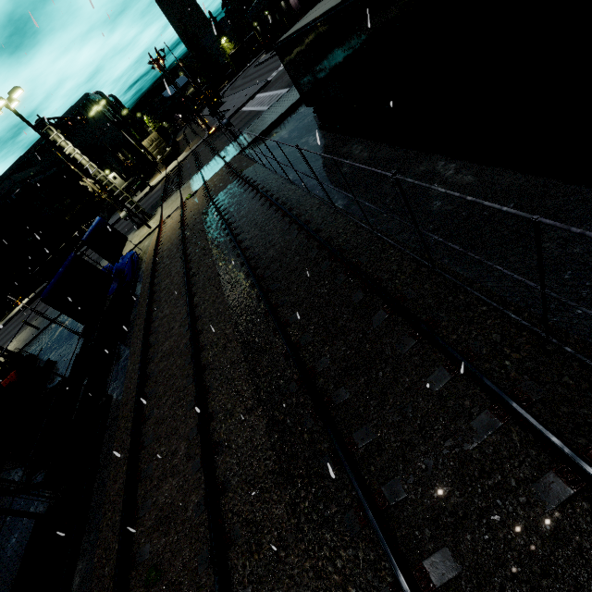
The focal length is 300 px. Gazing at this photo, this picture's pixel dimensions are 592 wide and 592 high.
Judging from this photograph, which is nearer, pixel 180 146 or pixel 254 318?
pixel 254 318

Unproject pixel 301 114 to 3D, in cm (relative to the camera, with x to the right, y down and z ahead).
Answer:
(33, -1195, 1945)

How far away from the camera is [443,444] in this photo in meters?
3.68

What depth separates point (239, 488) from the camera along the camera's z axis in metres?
4.90

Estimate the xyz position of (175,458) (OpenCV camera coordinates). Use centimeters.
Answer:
(-252, 339, 618)

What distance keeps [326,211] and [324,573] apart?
8.02 metres

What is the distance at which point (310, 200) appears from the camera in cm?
1005

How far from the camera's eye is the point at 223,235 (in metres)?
12.5

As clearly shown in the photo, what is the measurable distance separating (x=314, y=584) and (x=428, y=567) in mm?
1492

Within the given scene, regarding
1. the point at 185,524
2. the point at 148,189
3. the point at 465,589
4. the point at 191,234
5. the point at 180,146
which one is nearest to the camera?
the point at 465,589

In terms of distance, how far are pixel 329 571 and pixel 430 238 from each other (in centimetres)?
595

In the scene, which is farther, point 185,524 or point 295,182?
point 295,182

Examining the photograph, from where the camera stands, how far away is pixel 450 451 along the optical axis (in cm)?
360

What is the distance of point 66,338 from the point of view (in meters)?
17.7

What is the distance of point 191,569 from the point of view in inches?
178

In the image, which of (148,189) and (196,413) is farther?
(148,189)

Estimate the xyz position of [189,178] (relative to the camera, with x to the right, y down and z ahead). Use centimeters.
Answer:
(-1011, -1116, 2802)

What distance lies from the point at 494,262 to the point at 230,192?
13.7 metres

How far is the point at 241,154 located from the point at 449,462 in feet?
71.2

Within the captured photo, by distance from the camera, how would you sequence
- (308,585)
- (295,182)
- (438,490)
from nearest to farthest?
(438,490) → (308,585) → (295,182)

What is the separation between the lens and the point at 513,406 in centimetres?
332

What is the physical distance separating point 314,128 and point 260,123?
29.5ft

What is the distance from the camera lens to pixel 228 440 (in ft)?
18.5
